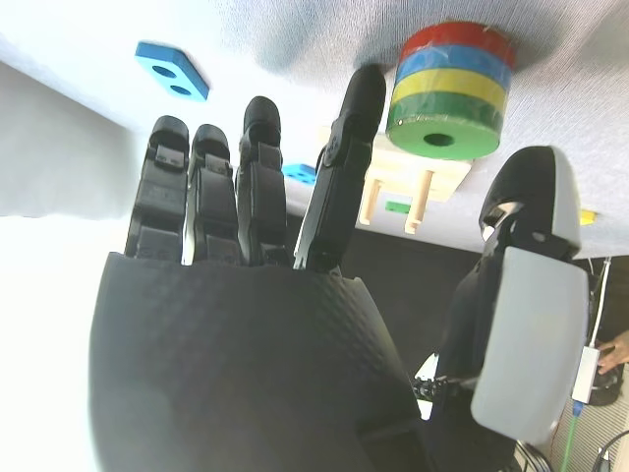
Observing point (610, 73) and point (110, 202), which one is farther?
point (110, 202)

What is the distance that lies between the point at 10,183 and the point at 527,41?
16.15 inches

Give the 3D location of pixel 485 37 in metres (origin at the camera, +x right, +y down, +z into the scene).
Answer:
(0.055, -0.076, 0.110)

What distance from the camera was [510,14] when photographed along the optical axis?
10.4cm

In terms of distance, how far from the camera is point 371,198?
289 mm

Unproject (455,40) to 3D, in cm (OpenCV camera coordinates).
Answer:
(4.5, -7.5, 11.1)

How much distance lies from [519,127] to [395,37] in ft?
0.297

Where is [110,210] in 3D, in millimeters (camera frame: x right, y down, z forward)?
(-285, -64, 429)

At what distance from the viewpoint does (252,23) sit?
13.8cm

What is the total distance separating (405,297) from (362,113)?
79.3 centimetres

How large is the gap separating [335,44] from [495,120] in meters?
0.076

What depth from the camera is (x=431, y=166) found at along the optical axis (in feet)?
0.752

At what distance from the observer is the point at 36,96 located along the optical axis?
0.996 ft

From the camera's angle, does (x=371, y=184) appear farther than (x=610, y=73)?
Yes

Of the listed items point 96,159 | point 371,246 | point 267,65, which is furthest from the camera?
point 371,246

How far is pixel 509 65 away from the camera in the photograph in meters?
0.116

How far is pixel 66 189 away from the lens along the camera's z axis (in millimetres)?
357

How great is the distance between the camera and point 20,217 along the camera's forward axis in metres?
0.309

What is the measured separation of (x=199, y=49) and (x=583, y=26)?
0.168 metres

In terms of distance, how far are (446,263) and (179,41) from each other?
32.60 inches

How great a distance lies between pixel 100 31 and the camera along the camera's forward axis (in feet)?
0.561

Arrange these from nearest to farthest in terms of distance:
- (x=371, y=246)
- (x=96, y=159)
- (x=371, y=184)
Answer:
(x=371, y=184) → (x=96, y=159) → (x=371, y=246)

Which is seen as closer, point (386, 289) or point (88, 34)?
point (88, 34)
